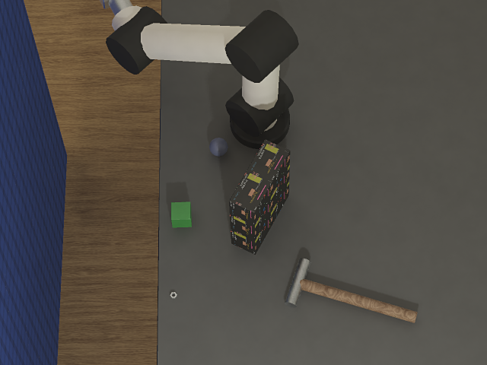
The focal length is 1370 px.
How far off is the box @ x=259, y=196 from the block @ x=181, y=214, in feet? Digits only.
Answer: 0.8
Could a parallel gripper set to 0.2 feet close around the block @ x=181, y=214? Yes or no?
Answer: Yes
